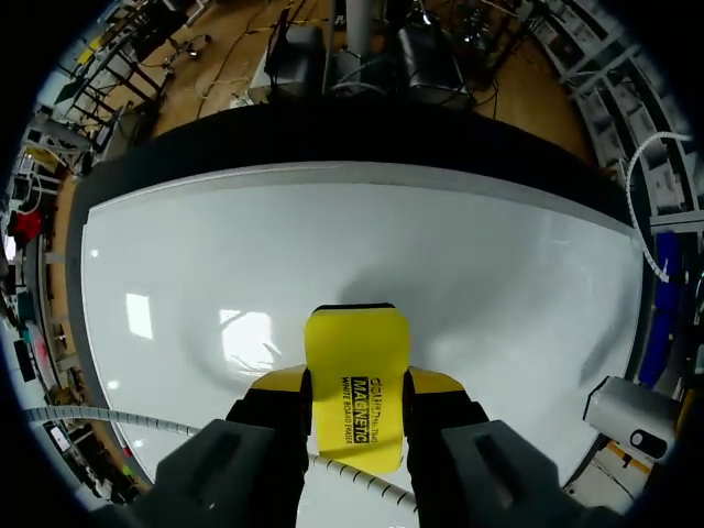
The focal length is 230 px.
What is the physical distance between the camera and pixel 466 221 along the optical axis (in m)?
0.150

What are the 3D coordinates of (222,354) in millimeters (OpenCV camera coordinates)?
(-106, 67, 151)

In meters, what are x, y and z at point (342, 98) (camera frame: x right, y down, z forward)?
(-0.012, -0.140, 0.152)

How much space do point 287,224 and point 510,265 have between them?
0.549 feet

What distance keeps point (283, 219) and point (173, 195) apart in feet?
0.386

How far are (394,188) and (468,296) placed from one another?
9.1 cm

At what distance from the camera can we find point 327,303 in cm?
15.1

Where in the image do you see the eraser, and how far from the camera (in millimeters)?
(356,349), 92 millimeters

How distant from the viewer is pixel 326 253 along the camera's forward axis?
150mm

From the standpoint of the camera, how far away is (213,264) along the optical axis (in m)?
0.150

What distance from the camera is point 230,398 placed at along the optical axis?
0.151 m

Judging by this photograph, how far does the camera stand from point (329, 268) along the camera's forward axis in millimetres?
150

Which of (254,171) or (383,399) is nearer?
(383,399)

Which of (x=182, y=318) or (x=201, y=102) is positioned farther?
(x=201, y=102)

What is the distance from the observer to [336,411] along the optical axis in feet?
0.295

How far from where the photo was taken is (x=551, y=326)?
0.499ft

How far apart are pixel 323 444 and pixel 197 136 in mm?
257
